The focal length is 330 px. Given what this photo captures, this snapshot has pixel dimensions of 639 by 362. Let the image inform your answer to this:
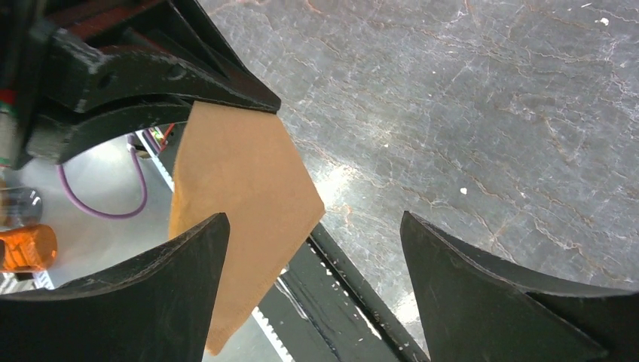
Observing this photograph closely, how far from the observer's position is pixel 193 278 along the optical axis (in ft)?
0.349

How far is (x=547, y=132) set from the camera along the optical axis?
320 millimetres

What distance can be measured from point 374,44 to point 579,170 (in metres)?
0.255

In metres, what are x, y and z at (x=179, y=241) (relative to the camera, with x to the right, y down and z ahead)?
(-0.045, 0.020, 0.106)

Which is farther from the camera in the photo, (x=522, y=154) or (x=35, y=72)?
(x=522, y=154)

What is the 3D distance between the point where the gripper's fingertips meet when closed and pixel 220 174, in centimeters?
4.8

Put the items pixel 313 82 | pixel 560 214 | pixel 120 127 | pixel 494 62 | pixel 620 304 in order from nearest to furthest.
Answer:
pixel 620 304
pixel 120 127
pixel 560 214
pixel 494 62
pixel 313 82

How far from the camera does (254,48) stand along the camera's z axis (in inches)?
18.16

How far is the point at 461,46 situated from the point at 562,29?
9.2cm

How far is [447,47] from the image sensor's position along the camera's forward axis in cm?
36.0

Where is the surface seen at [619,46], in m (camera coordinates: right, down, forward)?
(0.281, -0.126, 0.301)

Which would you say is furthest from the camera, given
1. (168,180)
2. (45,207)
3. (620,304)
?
(45,207)

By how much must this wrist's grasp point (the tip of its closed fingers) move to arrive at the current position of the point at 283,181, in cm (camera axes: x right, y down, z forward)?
(-1.6, -1.8, 2.0)

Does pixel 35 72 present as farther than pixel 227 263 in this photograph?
No

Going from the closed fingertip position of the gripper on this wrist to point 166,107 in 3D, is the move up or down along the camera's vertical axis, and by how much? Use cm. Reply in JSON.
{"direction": "up", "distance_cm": 5.1}

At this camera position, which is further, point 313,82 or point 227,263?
point 313,82

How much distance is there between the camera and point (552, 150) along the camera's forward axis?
317mm

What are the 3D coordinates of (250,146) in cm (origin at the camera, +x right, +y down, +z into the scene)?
(-3.5, -1.8, 16.6)

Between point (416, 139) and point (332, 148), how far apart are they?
10.1 cm

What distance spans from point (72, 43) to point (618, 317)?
0.134m

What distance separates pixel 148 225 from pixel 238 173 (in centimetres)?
44.4

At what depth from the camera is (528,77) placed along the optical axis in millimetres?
328

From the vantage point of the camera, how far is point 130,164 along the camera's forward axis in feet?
1.787

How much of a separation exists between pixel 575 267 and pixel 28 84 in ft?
1.336

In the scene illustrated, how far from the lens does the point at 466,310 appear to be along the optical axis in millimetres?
85

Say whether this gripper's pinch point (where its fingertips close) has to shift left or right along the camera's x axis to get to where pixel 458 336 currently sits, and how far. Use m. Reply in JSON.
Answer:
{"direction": "right", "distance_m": 0.041}

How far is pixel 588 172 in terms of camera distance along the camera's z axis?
1.002ft
